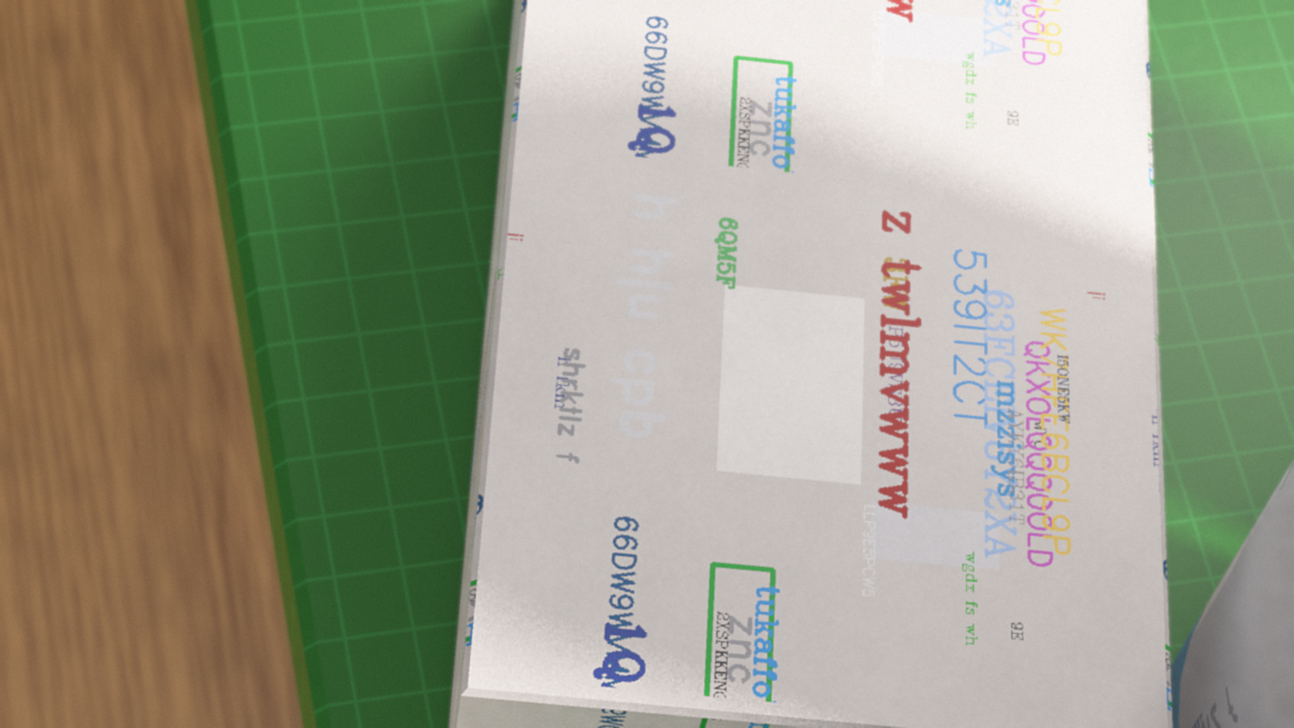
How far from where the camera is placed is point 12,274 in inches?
61.47

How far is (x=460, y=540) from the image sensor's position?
0.479 m

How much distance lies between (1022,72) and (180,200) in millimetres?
1179

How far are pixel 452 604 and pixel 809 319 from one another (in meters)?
0.082

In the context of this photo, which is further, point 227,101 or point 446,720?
point 227,101

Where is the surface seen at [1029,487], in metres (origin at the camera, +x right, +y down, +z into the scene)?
(0.050, 0.016, 0.416)

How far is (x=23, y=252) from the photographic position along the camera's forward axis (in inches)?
61.74

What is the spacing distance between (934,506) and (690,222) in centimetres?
5.3

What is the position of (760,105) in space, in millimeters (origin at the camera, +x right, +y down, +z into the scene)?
(16, -36, 442)

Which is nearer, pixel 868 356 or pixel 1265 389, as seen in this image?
pixel 868 356

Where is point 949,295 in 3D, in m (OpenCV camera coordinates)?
(0.041, -0.009, 0.430)

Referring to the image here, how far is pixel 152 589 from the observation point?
1485mm

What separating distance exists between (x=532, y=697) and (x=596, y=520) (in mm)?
26

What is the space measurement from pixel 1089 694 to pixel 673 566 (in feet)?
0.181

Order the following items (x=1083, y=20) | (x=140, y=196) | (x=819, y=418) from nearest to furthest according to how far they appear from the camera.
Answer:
1. (x=819, y=418)
2. (x=1083, y=20)
3. (x=140, y=196)

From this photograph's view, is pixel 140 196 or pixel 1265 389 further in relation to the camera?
pixel 140 196

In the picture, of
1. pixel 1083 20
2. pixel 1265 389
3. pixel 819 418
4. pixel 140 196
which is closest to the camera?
pixel 819 418

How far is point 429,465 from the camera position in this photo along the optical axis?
0.485 meters

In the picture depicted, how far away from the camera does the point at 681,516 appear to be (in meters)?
0.409

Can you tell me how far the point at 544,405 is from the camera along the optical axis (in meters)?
0.415

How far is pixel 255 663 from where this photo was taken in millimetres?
1472

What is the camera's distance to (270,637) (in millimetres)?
1479

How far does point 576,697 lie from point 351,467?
0.326 feet
